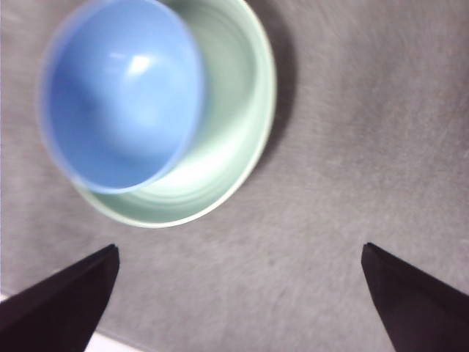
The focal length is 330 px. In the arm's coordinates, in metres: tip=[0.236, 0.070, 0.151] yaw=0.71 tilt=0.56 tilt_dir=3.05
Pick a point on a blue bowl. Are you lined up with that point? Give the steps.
Blue bowl: pixel (122, 86)
Spot straight below the gripper: (311, 219)
Gap right in the image ≈ -0.163 m
Gap up in the image ≈ 0.110 m
Image right, in the arm's axes = (cos(yaw), sin(yaw)) = (cos(0.71), sin(0.71)) = (0.758, 0.652)
Image up, in the arm's axes = (-sin(yaw), cos(yaw)) = (-0.652, 0.758)
Move = gap right · image right + gap up · image up = -0.163 · (0.758, 0.652) + 0.110 · (-0.652, 0.758) = (-0.195, -0.023) m
Target = tip + move = (0.236, 0.070) + (-0.195, -0.023) = (0.041, 0.047) m
Distance to move = √((-0.195)² + (-0.023)²) = 0.196 m
Lined up (within 0.02 m)? 0.196 ≥ 0.02, so no
